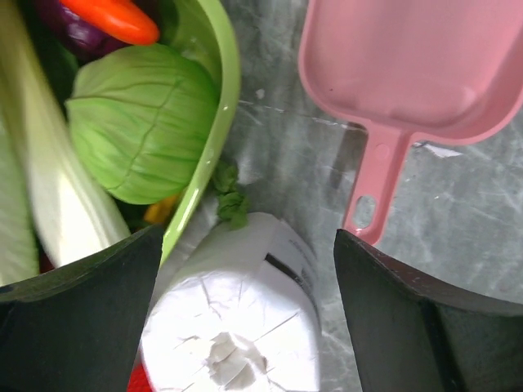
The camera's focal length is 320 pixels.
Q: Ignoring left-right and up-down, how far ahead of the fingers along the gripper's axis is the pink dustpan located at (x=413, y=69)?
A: Something like 12.7 cm.
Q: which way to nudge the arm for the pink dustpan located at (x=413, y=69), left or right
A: My answer: right.
